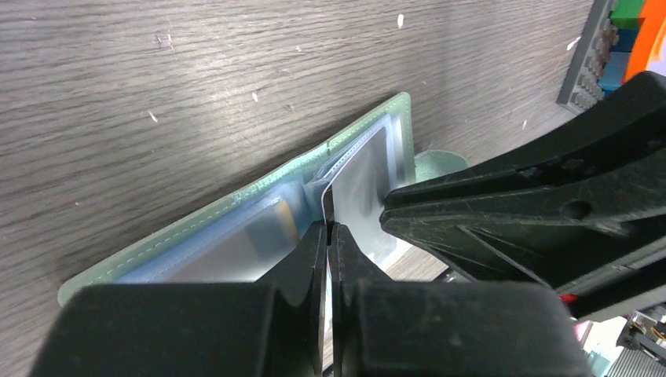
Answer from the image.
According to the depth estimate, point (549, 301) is 33 millimeters from the camera.
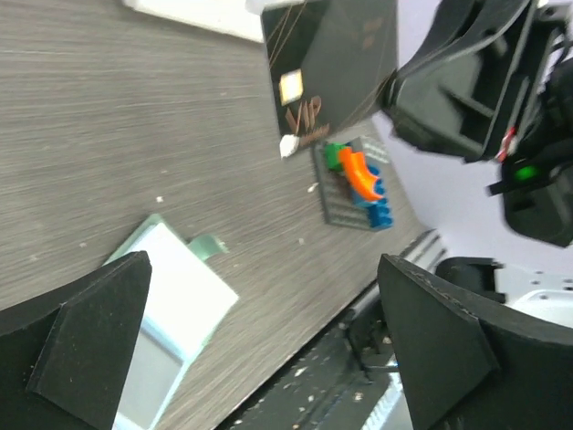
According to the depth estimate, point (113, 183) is 316 millimeters from the camera.
